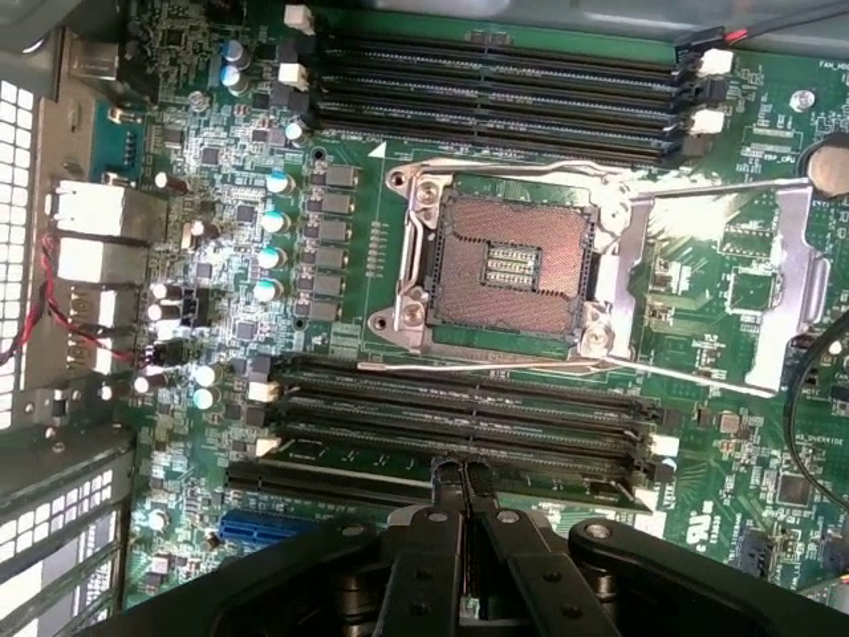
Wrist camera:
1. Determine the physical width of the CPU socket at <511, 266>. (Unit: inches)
Best guess: 2.3 in.
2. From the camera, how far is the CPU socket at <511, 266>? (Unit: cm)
20.0 cm from the camera.
